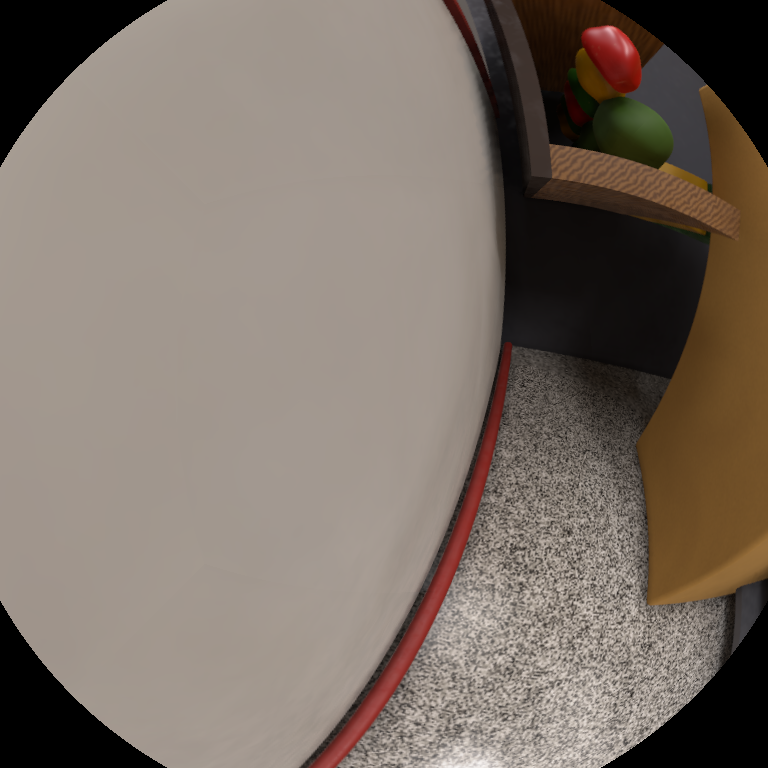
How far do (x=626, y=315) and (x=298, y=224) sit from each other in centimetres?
164.3

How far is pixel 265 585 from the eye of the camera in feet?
0.245

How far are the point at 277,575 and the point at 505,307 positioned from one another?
153.3cm

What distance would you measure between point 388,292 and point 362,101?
97 mm

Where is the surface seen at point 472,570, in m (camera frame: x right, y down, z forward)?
(0.242, 0.510, 0.574)

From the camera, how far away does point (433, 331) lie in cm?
19.8

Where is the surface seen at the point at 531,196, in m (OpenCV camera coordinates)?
(0.631, -0.802, 0.814)

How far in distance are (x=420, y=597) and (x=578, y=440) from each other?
32.00 inches

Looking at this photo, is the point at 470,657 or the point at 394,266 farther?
the point at 470,657

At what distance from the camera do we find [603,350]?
3.786 feet

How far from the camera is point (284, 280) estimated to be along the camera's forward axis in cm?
6.8

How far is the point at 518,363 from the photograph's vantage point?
1.300m

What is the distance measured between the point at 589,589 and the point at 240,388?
0.906 m

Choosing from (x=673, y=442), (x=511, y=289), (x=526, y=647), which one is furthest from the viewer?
(x=511, y=289)

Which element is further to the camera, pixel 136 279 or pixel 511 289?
pixel 511 289

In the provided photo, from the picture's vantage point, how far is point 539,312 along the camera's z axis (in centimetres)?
125.1

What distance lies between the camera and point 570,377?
3.749ft

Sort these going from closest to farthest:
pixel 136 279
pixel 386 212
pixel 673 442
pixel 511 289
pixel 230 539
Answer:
pixel 136 279, pixel 230 539, pixel 386 212, pixel 673 442, pixel 511 289

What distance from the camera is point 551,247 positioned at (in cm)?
101.9

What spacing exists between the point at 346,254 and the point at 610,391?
148.3 cm

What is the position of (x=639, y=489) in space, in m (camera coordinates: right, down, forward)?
(0.929, 0.383, 0.590)

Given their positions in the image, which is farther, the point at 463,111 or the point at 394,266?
the point at 463,111

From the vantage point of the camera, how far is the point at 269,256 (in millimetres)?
61
